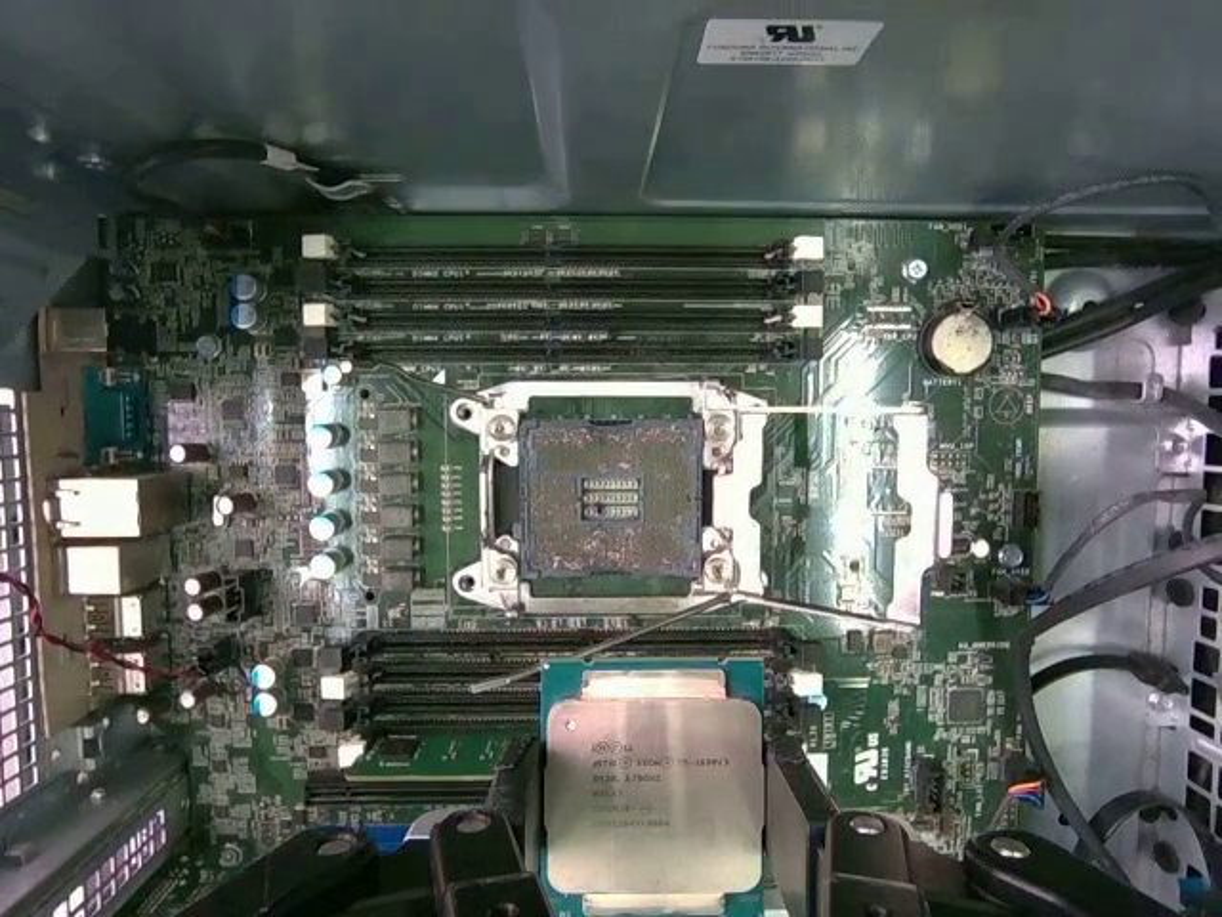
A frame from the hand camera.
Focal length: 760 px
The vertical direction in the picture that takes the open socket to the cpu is down.
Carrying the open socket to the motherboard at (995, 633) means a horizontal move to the right in the frame.
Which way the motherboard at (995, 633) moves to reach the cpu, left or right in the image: left.
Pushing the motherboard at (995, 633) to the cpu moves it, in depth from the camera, closer
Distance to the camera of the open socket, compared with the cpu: farther.
